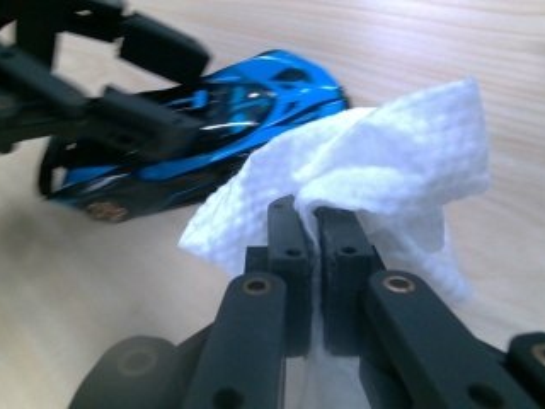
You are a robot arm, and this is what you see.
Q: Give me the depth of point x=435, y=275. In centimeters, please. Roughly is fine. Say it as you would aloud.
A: Nine centimetres.
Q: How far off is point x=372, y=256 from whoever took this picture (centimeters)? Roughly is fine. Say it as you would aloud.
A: Seven centimetres.
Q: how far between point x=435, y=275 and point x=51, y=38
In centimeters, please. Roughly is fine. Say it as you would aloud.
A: Eighteen centimetres.
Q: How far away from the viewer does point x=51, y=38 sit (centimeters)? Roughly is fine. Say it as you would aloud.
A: Sixteen centimetres.
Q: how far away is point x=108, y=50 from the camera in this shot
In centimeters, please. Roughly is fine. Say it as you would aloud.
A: Thirty centimetres.
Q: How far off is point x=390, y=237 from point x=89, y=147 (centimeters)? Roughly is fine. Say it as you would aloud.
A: Sixteen centimetres.
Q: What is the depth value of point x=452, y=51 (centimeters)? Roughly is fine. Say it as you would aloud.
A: Eighteen centimetres.
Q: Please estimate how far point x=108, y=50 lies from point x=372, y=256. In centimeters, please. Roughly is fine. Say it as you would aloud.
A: Thirty-one centimetres.
